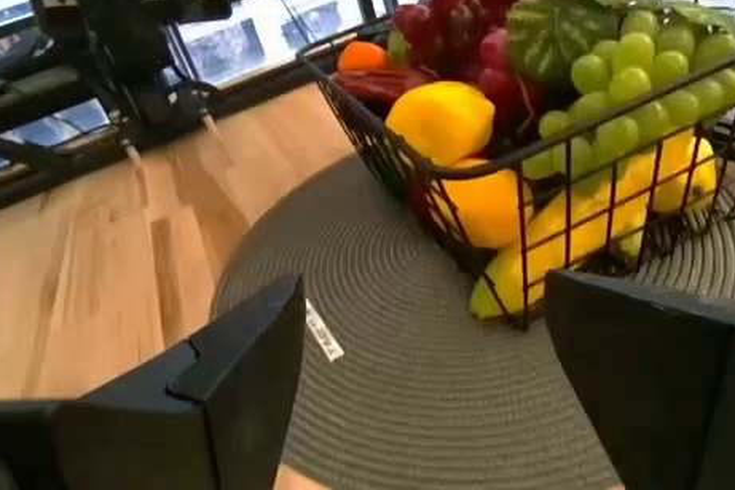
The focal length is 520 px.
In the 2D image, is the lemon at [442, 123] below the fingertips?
no
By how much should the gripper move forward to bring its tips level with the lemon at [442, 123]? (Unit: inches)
7.4 inches
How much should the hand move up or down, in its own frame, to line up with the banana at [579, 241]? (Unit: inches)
2.4 inches down
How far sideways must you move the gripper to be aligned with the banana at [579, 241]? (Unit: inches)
3.8 inches to the right
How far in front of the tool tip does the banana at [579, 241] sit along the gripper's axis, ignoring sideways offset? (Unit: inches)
6.2 inches
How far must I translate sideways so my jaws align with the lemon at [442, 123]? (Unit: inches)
0.9 inches to the right
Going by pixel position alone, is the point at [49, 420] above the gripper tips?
no
